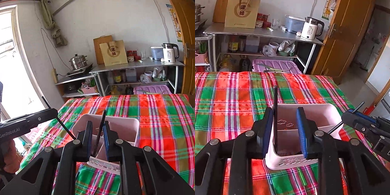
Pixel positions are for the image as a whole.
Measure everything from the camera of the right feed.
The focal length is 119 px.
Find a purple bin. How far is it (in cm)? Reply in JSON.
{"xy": [275, 66], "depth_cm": 135.7}
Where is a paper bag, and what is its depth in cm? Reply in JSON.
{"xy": [242, 12], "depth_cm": 94.3}
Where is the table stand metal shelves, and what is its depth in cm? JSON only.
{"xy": [263, 31], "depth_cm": 106.8}
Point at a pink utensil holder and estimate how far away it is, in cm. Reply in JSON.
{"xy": [325, 111], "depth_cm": 26.1}
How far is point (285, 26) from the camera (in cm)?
134.8
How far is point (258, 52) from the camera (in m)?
1.396
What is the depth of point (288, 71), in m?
1.338
